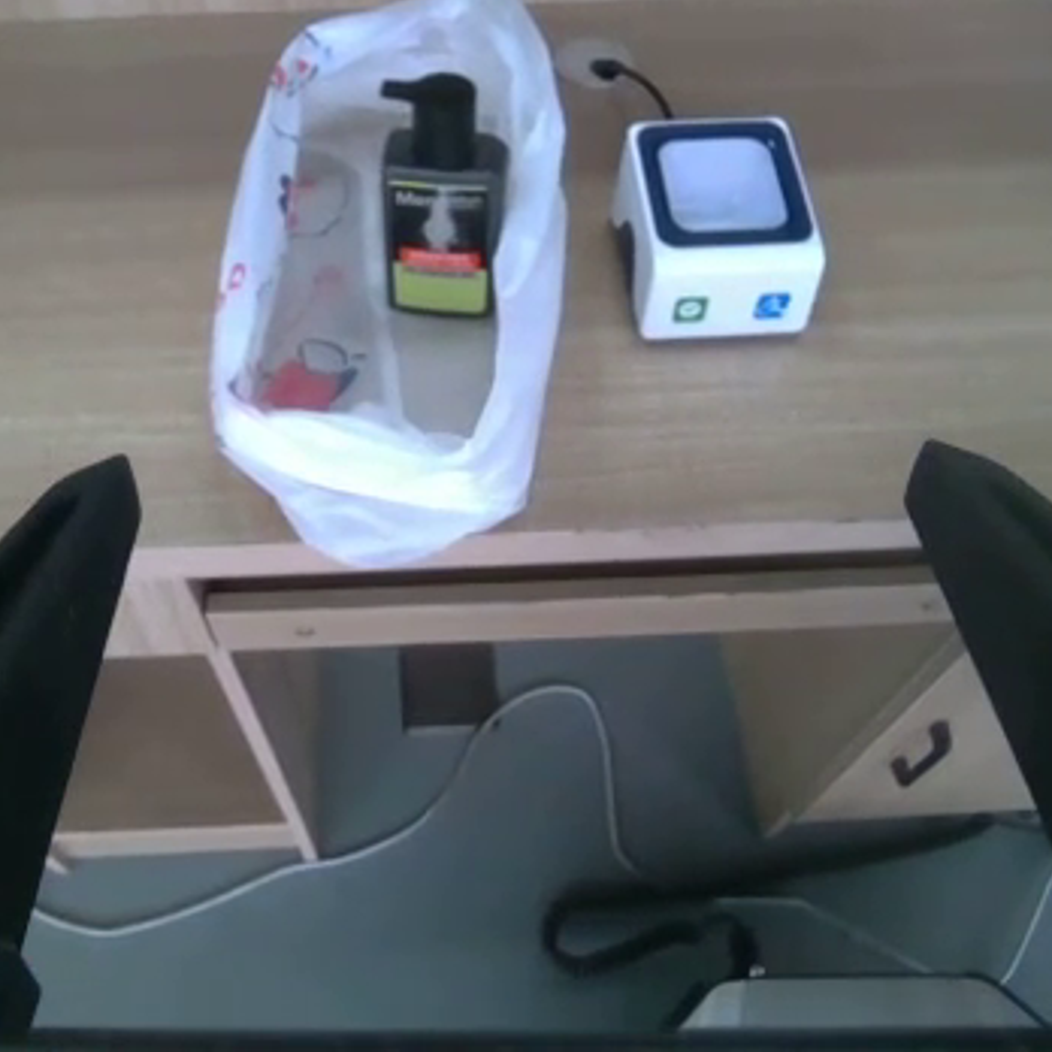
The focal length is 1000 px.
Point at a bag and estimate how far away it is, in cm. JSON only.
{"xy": [421, 445], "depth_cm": 42.3}
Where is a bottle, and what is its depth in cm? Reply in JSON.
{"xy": [442, 173], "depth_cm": 49.3}
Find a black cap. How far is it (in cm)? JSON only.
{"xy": [436, 95], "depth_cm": 46.9}
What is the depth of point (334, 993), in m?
1.032
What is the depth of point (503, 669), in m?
1.231
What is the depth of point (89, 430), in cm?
53.1
